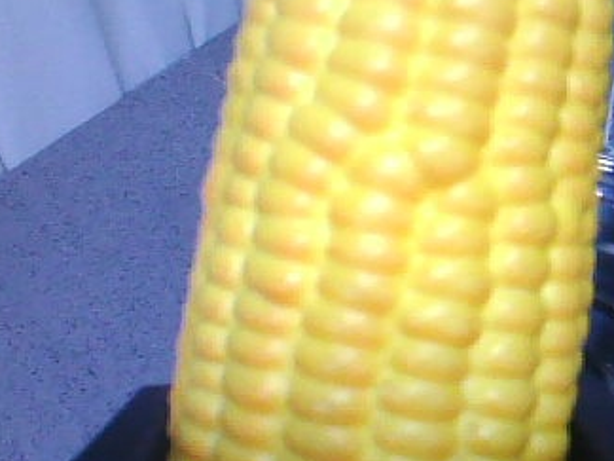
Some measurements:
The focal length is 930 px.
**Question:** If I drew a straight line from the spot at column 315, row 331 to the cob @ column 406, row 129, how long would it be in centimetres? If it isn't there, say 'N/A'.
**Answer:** about 2.2 cm

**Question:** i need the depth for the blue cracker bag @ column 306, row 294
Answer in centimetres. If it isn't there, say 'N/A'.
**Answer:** N/A

